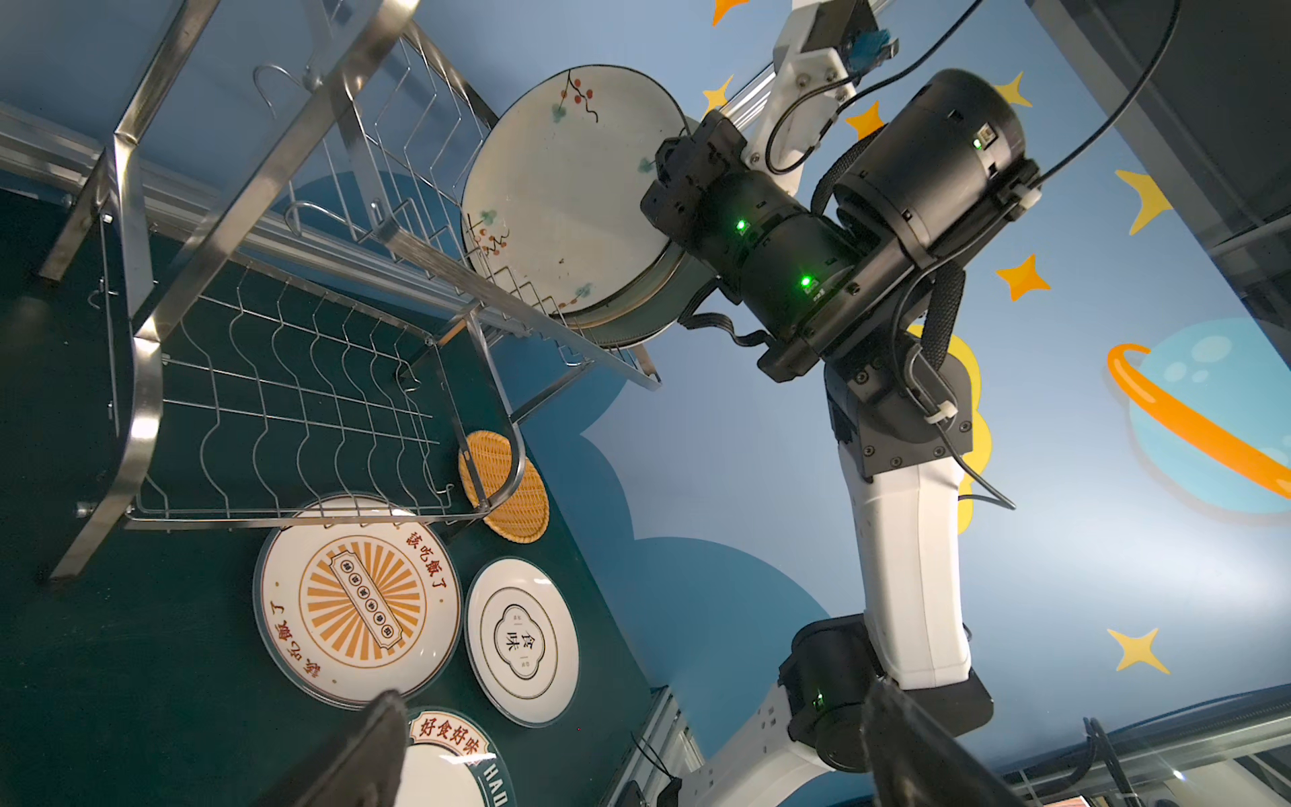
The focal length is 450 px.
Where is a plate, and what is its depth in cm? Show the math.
Position in the image: (356, 598)
Opposite edges: (266, 647), (447, 556)
Size in the image = √((447 − 266)² + (647 − 556)²) = 203 px
Actual size ≈ 18.4 cm
Distance = focal length × actual size / size in the image = 450 × 18.4 / 203 = 40.8 cm
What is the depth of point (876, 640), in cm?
33.8
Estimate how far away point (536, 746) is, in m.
0.527
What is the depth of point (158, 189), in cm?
37.4
